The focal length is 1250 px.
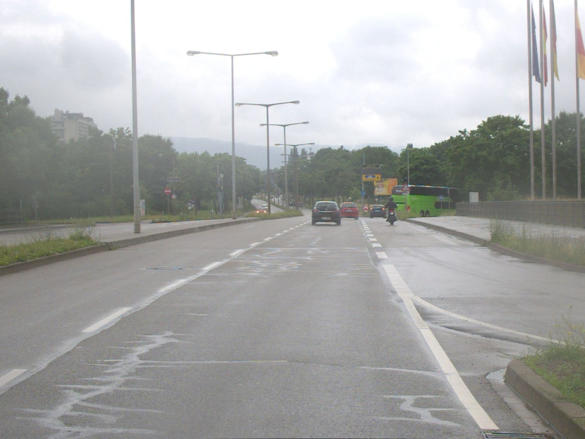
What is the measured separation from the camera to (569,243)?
93.8 ft

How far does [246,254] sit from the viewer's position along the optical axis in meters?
29.8

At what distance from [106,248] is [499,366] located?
21.4 m

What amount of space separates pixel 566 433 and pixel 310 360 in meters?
3.60

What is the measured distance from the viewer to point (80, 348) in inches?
468

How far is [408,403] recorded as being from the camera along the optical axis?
9.11 metres

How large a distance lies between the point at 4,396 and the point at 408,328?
6011 mm

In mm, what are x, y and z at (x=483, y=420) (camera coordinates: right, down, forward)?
(1291, 1348, 8462)

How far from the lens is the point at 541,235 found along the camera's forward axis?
106 feet

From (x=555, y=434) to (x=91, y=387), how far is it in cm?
371

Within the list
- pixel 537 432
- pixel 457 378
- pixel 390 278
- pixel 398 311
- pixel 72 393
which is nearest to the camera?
pixel 537 432

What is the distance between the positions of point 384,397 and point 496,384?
1105 millimetres

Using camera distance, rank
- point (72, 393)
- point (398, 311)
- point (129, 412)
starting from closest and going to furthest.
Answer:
1. point (129, 412)
2. point (72, 393)
3. point (398, 311)

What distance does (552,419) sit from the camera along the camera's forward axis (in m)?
8.45

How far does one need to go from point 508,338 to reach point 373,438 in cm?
579

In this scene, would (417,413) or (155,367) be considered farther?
(155,367)

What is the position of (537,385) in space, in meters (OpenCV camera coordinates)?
(1.82, 1.22, 9.28)

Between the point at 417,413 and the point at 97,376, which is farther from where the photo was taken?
the point at 97,376

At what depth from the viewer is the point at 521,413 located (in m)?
8.69

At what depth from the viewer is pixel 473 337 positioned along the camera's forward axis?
517 inches

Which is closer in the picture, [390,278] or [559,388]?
[559,388]

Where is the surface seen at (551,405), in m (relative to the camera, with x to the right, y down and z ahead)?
(1.78, 1.27, 8.58)

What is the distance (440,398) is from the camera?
9442mm
